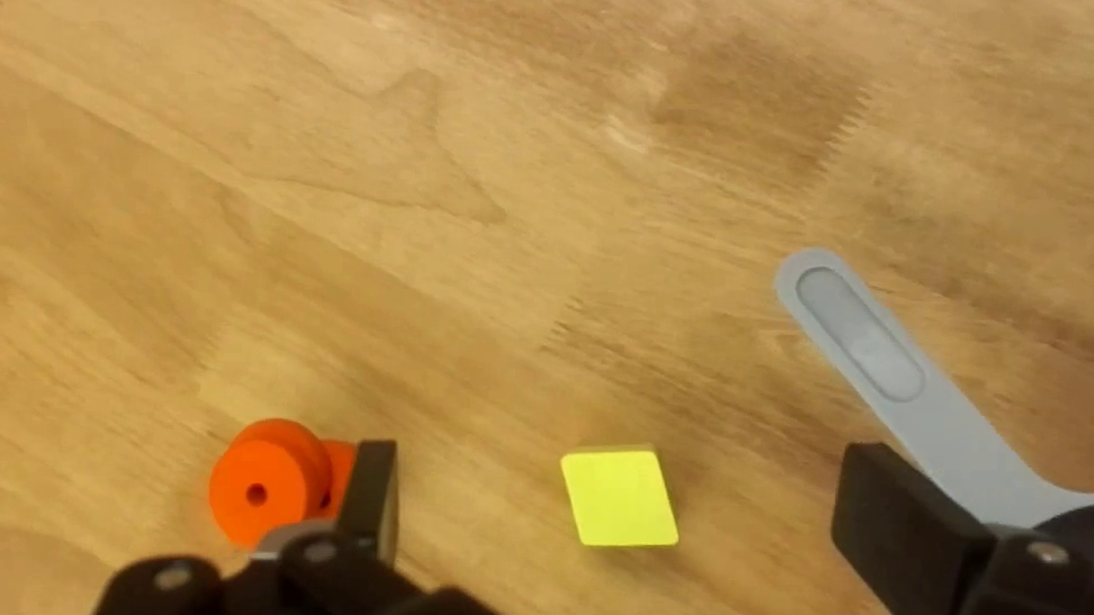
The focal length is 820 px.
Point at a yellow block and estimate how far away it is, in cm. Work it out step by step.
Pixel: (609, 473)
Edges: (605, 447), (631, 545)
Apparent size = sqrt((631 - 605)^2 + (545 - 447)^2) = 101 px
Actual size ≈ 3.0 cm
Distance from the camera = focal length * actual size / apparent size = 820 * 3.0 / 101 = 24.4 cm
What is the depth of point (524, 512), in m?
0.287
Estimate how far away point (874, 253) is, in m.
0.261
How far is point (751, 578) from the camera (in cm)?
26.9
